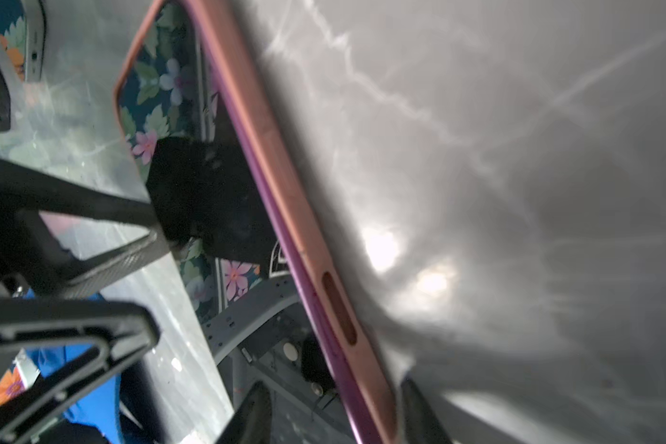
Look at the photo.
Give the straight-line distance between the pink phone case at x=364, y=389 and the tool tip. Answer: 12 mm.
